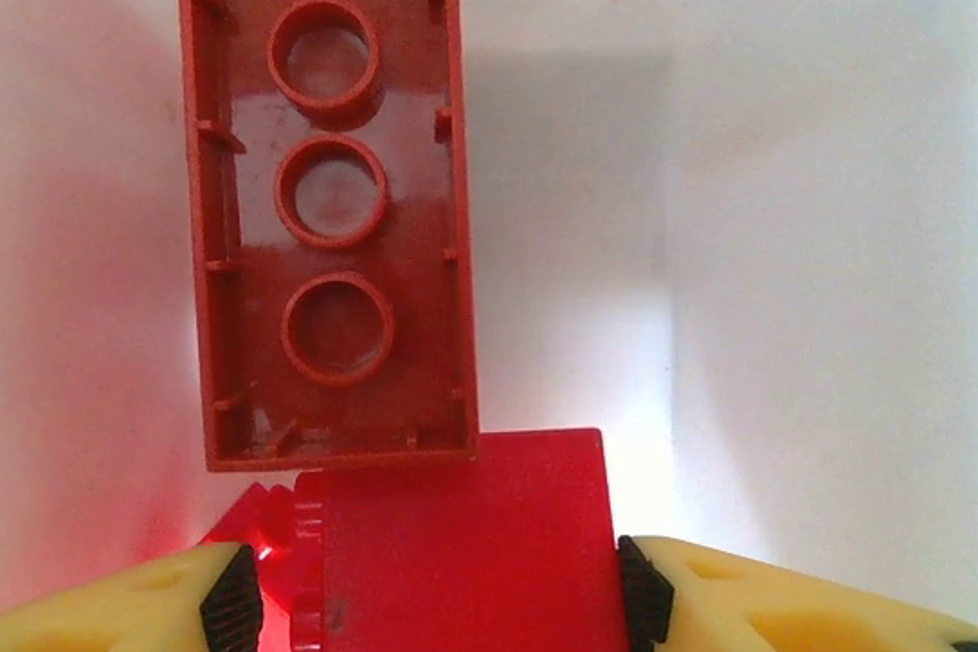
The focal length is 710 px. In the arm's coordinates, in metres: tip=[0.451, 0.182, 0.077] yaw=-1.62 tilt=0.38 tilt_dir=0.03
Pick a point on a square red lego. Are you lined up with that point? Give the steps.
Square red lego: pixel (469, 566)
Where the gripper would land: (437, 571)
Offset right in the image: about 0.005 m
Offset up in the image: about 0.003 m
Image right, in the arm's axes = (cos(yaw), sin(yaw)) = (cos(-1.62), sin(-1.62)) = (-0.049, -0.999)
Image up, in the arm's axes = (-sin(yaw), cos(yaw)) = (0.999, -0.049)
Move = offset right * image right + offset up * image up = 0.005 * (-0.049, -0.999) + 0.003 * (0.999, -0.049) = (0.003, -0.005) m
Goal = tip + move = (0.451, 0.182) + (0.003, -0.005) = (0.454, 0.177) m
Length of the move = sqrt(0.003^2 + (-0.005)^2) = 0.006 m
Lined up (within 0.02 m)? 0.006 < 0.02, so yes
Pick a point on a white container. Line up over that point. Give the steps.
White container: pixel (820, 233)
Where the gripper would land: (437, 571)
Offset right in the image: about 0.081 m
Offset up in the image: about 0.046 m
Image right, in the arm's axes = (cos(yaw), sin(yaw)) = (cos(-1.62), sin(-1.62)) = (-0.049, -0.999)
Image up, in the arm's axes = (-sin(yaw), cos(yaw)) = (0.999, -0.049)
Move = offset right * image right + offset up * image up = 0.081 * (-0.049, -0.999) + 0.046 * (0.999, -0.049) = (0.042, -0.083) m
Goal = tip + move = (0.451, 0.182) + (0.042, -0.083) = (0.493, 0.099) m
Length of the move = sqrt(0.042^2 + (-0.083)^2) = 0.093 m
Lined up before the move (within 0.02 m)? 0.093 >= 0.02, so no
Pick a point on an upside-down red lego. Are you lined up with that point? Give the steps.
Upside-down red lego: pixel (330, 177)
Where the gripper would land: (437, 571)
Offset right in the image: about -0.013 m
Offset up in the image: about 0.052 m
Image right, in the arm's axes = (cos(yaw), sin(yaw)) = (cos(-1.62), sin(-1.62)) = (-0.049, -0.999)
Image up, in the arm's axes = (-sin(yaw), cos(yaw)) = (0.999, -0.049)
Move = offset right * image right + offset up * image up = -0.013 * (-0.049, -0.999) + 0.052 * (0.999, -0.049) = (0.053, 0.010) m
Goal = tip + move = (0.451, 0.182) + (0.053, 0.010) = (0.504, 0.192) m
Length of the move = sqrt(0.053^2 + 0.010^2) = 0.054 m
Lined up (within 0.02 m)? 0.054 >= 0.02, so no
